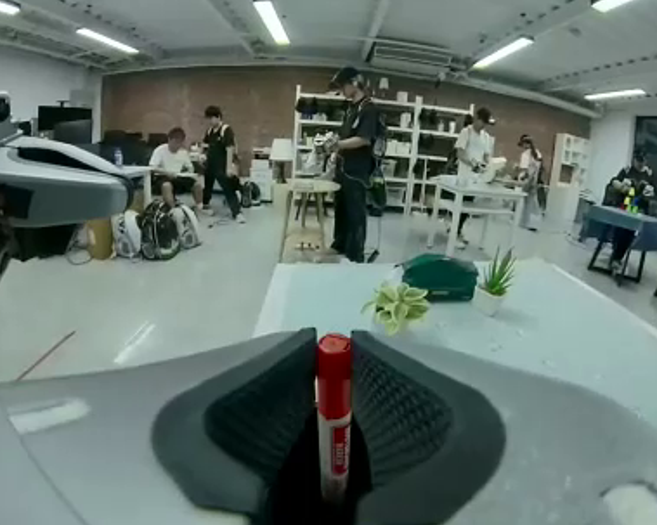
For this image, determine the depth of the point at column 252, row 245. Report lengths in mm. roughly 2673 mm
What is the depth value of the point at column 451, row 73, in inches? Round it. roughly 132 in
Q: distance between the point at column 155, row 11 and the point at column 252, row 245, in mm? roughly 3444 mm
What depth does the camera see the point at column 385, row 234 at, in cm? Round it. roughly 325 cm
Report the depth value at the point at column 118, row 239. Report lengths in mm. roughly 2057 mm
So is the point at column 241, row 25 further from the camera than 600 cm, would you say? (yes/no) no
